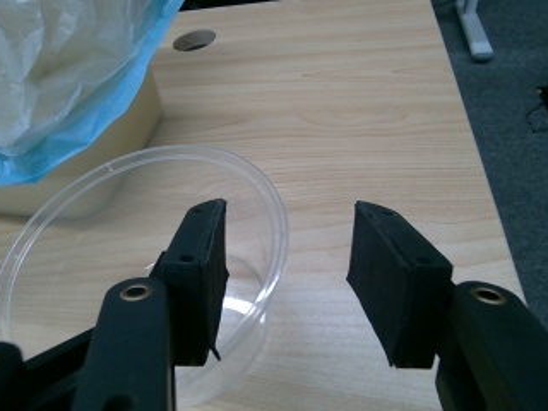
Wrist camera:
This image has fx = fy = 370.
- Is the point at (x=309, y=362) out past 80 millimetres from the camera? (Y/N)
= Y
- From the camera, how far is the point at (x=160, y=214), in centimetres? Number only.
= 24.5
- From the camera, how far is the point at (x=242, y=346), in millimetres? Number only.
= 182
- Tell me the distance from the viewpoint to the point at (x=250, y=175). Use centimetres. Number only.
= 16.4
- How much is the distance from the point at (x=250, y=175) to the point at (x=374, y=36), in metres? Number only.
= 0.266
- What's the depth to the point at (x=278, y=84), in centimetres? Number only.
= 32.7
